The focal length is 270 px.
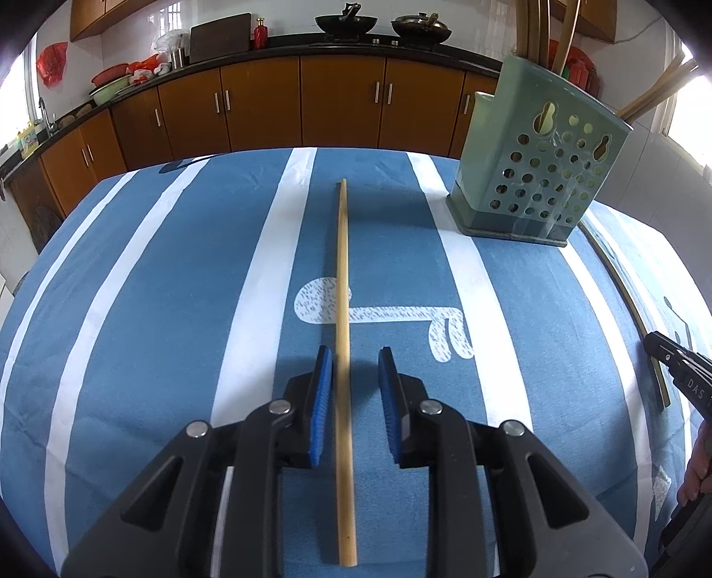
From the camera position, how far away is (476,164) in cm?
17.3

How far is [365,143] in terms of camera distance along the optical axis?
121.8cm

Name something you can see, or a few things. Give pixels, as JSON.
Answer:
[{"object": "dark counter", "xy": [312, 45]}]

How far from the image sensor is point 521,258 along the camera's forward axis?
19.1 cm

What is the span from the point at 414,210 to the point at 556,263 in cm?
13.7

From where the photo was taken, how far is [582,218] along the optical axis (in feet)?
0.843

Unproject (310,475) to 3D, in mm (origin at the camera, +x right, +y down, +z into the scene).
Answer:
(-19, 78, 95)

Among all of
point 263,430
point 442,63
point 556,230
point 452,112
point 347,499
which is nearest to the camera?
point 263,430

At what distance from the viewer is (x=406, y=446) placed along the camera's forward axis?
6.7 cm

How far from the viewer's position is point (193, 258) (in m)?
0.167

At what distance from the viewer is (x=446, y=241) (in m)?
0.194

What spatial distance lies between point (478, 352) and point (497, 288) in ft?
0.181

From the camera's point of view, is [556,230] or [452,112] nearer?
[556,230]

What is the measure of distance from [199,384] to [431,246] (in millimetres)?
172

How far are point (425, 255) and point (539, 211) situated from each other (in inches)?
4.39

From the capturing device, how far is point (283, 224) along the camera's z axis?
0.638ft

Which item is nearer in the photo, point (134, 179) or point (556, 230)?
point (556, 230)

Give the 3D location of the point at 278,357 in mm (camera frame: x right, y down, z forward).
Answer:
(-38, 33, 129)
